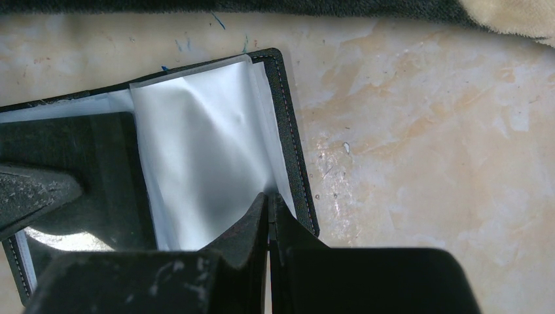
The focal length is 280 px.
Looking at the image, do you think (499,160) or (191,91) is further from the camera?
(499,160)

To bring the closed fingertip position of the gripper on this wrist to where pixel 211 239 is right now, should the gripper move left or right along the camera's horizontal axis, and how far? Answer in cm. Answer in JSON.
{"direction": "left", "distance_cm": 3.0}

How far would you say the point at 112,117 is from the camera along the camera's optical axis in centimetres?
13.9

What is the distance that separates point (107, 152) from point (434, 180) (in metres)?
0.177

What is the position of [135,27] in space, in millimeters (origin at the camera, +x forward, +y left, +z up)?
(147, 74, 69)

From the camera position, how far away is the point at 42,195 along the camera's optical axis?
12.4 cm

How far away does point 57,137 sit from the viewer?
5.31 inches

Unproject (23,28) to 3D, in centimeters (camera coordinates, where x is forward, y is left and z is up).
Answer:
(14.3, 12.9, 6.6)

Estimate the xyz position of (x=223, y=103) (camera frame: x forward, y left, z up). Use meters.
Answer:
(0.137, 0.026, 0.027)

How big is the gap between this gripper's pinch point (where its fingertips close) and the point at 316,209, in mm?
28

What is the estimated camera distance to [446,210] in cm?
16.4

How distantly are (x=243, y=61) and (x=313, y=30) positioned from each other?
4.6 cm

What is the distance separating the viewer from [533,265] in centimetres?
16.9

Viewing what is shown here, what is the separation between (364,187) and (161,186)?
0.109m

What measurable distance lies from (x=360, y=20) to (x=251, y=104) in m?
0.079

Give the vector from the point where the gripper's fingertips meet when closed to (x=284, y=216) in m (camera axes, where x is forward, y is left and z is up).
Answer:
(-0.043, -0.006, -0.001)

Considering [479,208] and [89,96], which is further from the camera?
[479,208]

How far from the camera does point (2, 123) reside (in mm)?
135

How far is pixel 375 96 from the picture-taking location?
0.158 metres

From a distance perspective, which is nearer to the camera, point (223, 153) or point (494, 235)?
point (223, 153)

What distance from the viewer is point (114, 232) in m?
0.142

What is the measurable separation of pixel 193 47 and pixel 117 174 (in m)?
0.076

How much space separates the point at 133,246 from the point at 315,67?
13.4 cm

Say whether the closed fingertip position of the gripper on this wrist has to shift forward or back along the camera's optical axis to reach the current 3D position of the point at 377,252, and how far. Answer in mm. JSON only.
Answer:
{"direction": "back", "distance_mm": 115}

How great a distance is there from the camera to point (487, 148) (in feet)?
0.537
